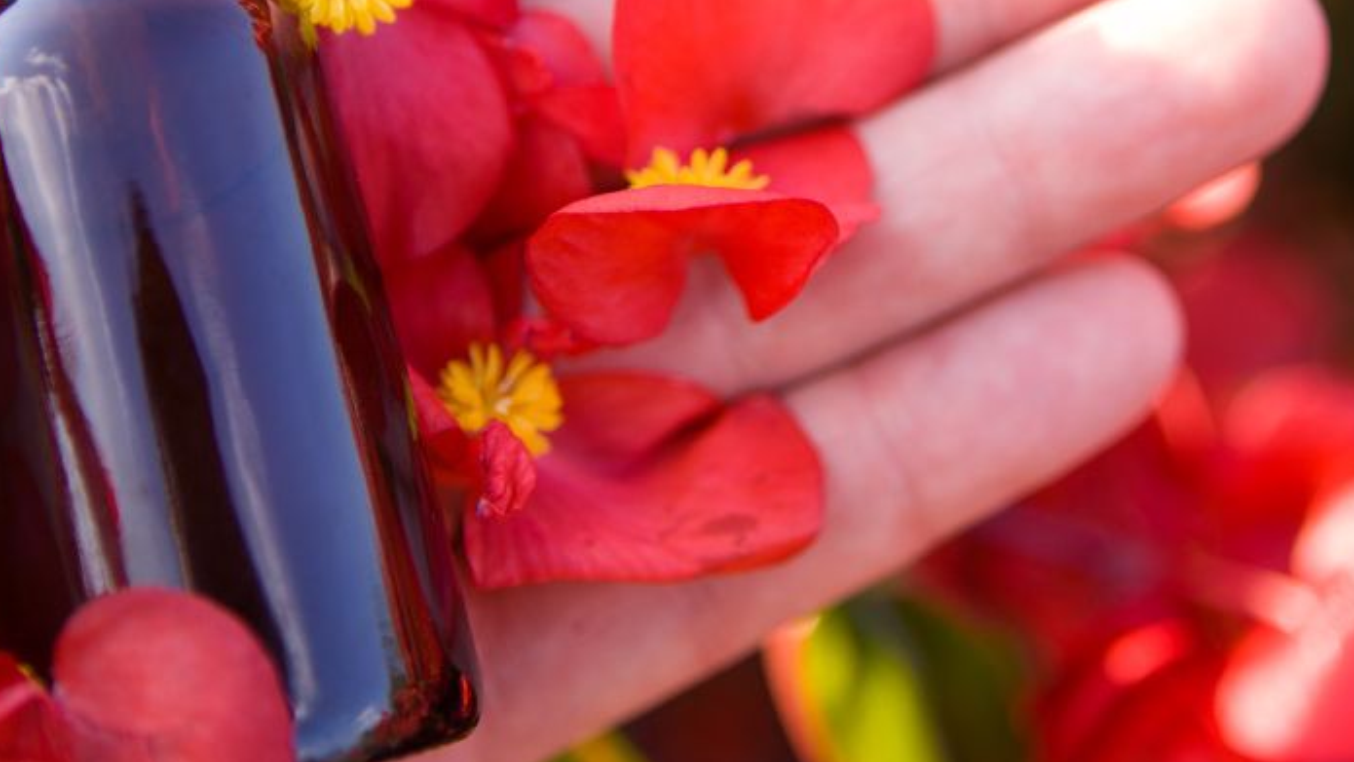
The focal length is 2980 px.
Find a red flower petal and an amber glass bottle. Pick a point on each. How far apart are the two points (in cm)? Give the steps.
Red flower petal: pixel (655, 488), depth ≈ 24.1 cm
Amber glass bottle: pixel (129, 174), depth ≈ 20.8 cm
Gap in the image plane ≈ 4.2 cm
Depth gap = 24.1 - 20.8 = 3.3 cm
Straight-line distance = √(gap in the image plane² + depth gap²) = √(4.2² + 3.3²) = 5.3 cm
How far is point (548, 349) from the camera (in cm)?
23.6
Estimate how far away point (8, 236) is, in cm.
20.9
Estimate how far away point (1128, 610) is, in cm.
27.8
